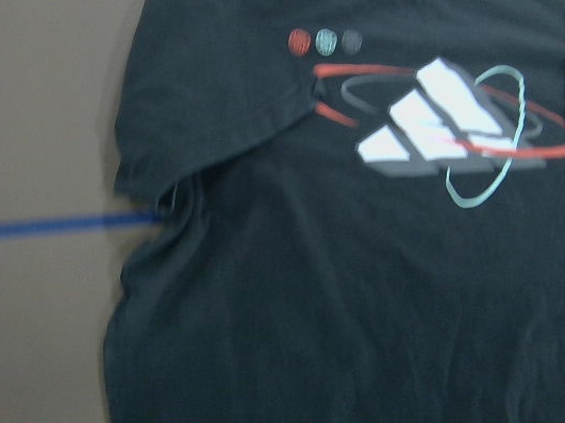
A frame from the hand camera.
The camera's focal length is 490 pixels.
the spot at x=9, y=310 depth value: 0.26 meters
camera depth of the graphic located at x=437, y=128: 0.37 meters
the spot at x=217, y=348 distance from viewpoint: 0.29 meters
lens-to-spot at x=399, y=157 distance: 0.36 meters
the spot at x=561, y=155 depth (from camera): 0.40 meters
